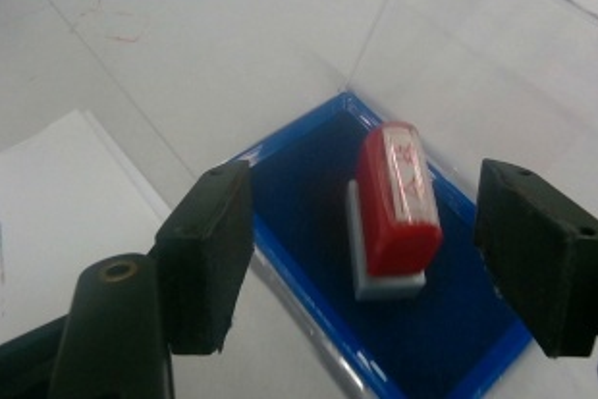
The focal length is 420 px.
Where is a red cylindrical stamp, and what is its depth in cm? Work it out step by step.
Pixel: (398, 199)
Endpoints: (389, 124), (406, 272)
Span in the image = sqrt((406 - 389)^2 + (272 - 124)^2) = 149 px
True span ≈ 5.1 cm
Distance from the camera = focal length * true span / span in the image = 420 * 5.1 / 149 = 14.4 cm
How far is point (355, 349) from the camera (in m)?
0.146
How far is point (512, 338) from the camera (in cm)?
15.1
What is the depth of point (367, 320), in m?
0.151
